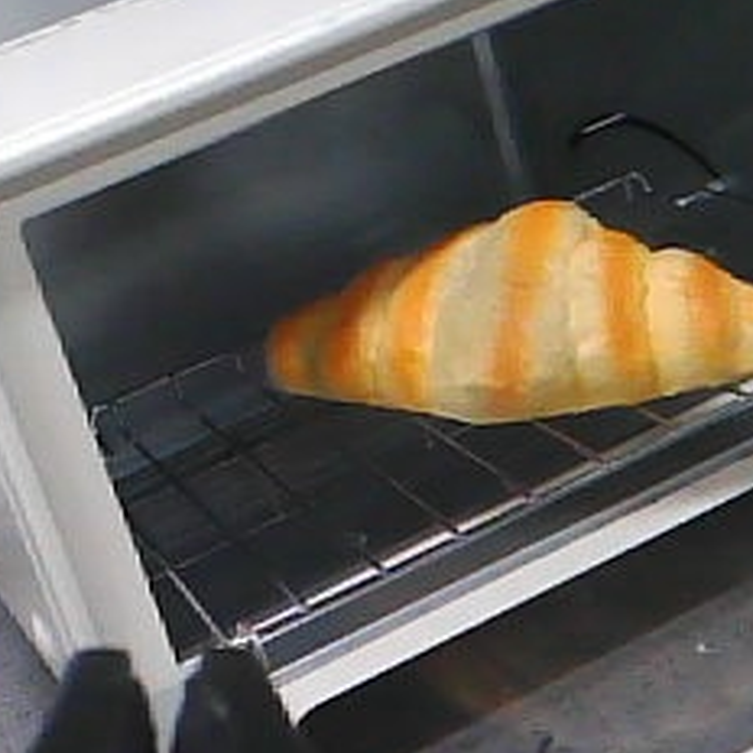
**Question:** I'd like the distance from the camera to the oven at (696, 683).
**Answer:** 0.444 m

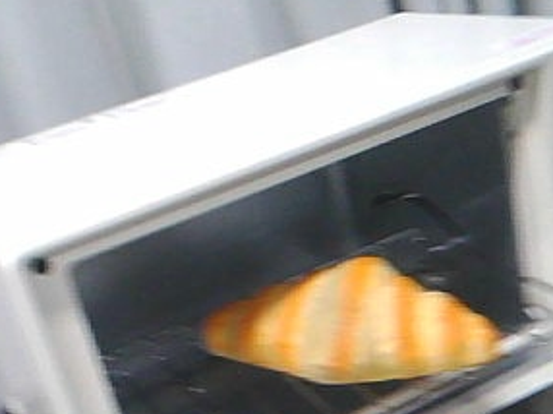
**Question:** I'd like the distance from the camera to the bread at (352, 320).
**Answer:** 0.480 m

